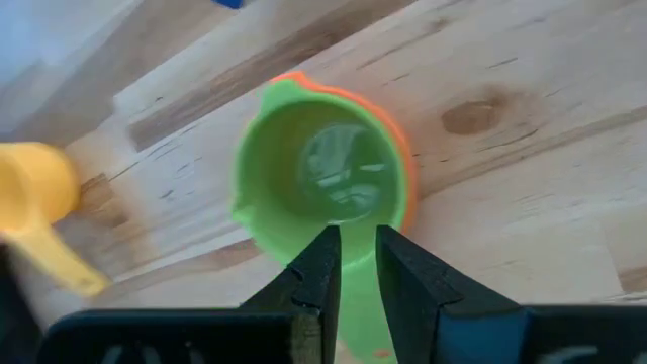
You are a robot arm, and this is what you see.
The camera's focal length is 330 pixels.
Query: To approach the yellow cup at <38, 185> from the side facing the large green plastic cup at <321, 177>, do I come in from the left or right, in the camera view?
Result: right
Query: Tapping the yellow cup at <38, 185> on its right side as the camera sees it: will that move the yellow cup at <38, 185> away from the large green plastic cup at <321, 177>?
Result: yes
